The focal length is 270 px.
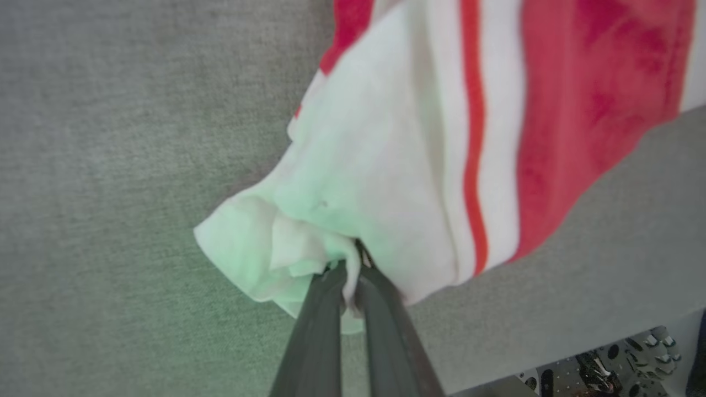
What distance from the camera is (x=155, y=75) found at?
0.278 ft

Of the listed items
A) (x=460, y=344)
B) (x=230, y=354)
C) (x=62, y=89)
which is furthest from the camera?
(x=460, y=344)

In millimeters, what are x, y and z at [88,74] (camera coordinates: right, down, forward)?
(-84, -38, 83)

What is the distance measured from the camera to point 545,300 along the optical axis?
14.0cm

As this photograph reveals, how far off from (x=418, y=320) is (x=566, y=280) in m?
0.083

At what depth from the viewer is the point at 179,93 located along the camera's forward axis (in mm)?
86

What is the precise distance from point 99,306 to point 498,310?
0.173 meters

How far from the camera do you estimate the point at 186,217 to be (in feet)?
0.309

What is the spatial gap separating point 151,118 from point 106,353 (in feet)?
0.300

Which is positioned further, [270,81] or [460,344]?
[460,344]

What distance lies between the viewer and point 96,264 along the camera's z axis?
9.2 cm

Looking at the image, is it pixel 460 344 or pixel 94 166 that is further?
pixel 460 344

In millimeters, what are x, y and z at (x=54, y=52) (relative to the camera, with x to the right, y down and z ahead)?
(-95, -45, 81)

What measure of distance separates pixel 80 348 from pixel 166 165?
8.1 cm

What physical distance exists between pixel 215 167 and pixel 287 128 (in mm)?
28

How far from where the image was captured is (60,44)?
3.19 inches

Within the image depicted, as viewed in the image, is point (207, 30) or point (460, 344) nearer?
point (207, 30)

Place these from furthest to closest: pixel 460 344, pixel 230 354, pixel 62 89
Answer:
pixel 460 344
pixel 230 354
pixel 62 89

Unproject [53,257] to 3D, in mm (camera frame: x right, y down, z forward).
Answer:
(-104, 23, 89)

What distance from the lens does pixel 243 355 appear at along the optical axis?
0.109 meters

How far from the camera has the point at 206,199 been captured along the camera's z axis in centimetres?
9.5

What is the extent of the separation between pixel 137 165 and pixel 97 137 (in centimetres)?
1.5

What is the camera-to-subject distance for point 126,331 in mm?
97
